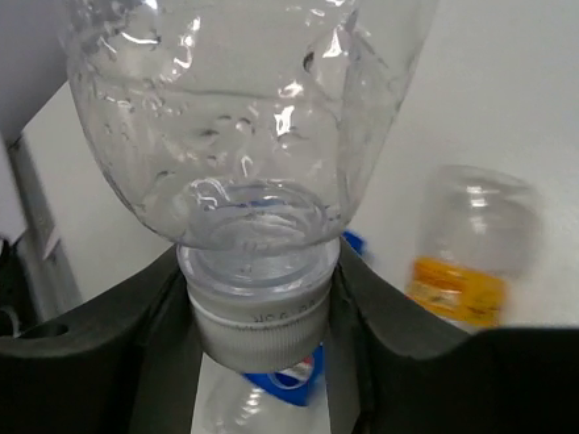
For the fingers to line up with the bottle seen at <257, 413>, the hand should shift 1.6 cm to the left.
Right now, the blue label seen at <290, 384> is 19.6 cm from the gripper tips.
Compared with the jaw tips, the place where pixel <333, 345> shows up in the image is lower.
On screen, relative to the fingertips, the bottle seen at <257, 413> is lower.
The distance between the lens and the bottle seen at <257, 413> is 36.7 cm.
